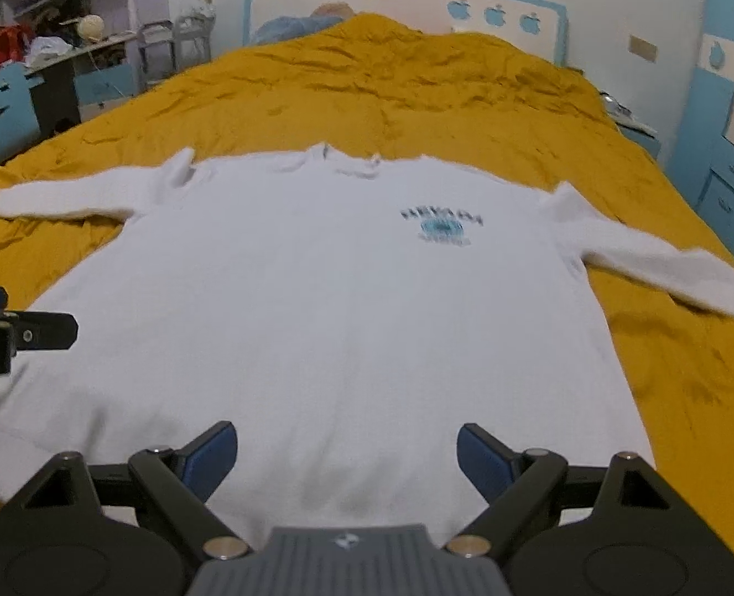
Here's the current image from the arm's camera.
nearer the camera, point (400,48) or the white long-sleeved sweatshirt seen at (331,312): white long-sleeved sweatshirt seen at (331,312)
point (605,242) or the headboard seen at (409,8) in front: point (605,242)
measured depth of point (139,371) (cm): 23.6
